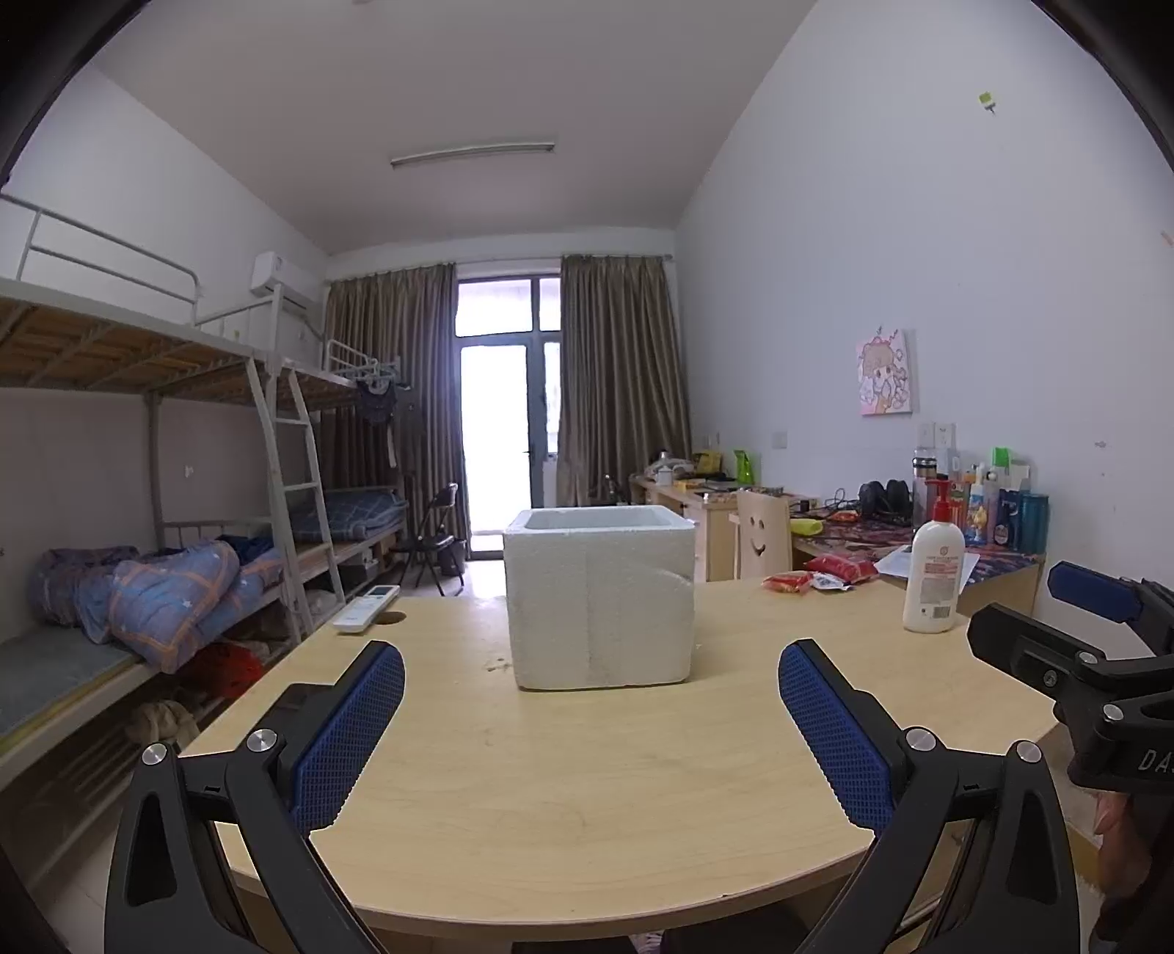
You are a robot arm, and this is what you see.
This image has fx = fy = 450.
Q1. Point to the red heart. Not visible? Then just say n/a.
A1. n/a

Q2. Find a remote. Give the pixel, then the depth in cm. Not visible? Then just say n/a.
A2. (366, 607), 60.8 centimetres

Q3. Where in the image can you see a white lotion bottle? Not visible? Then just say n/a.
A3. (934, 579)

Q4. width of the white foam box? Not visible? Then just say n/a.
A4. 17.2 centimetres

